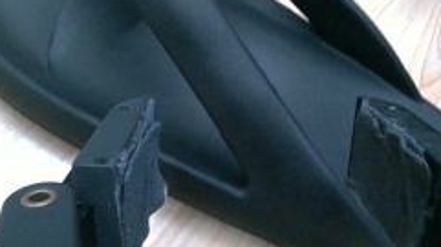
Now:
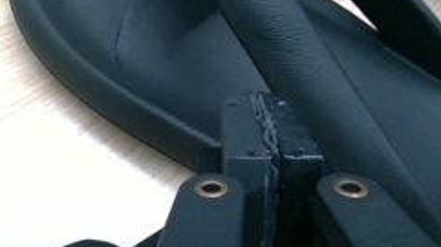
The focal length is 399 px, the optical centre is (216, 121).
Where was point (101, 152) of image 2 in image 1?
[38, 157]
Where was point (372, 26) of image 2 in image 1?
[307, 21]
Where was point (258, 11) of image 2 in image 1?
[177, 17]
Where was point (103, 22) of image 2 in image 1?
[35, 28]
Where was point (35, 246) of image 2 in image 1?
out of view
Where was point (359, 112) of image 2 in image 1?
[278, 113]
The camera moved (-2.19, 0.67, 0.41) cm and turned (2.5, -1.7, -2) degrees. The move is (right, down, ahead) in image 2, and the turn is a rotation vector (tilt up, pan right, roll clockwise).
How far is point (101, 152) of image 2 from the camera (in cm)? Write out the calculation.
In image 1: (38, 157)
Lens distortion: small
With the camera's turn undone = (38, 157) rotated by (-2.5, 1.7, 2) degrees = (50, 168)
Disparity in x = 50 - 101 = -51 px
Pixels from centre = 50 - 216 = -166 px
Depth = (focal length * move right - pixels from centre * move ahead) / disparity = (399 * (-2.19) - (-166) * 0.41) / (-51) = (-873.81 - (-68.06)) / (-51) = -805.75 / (-51) = 15.8 cm
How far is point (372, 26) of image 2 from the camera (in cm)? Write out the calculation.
In image 1: (307, 21)
Lens distortion: small
With the camera's turn undone = (307, 21) rotated by (-2.5, 1.7, 2) degrees = (322, 42)
Disparity in x = 322 - 372 = -50 px
Pixels from centre = 322 - 216 = 106 px
Depth = (focal length * move right - pixels from centre * move ahead) / disparity = (399 * (-2.19) - 106 * 0.41) / (-50) = (-873.81 - 43.46) / (-50) = -917.27 / (-50) = 18.3 cm
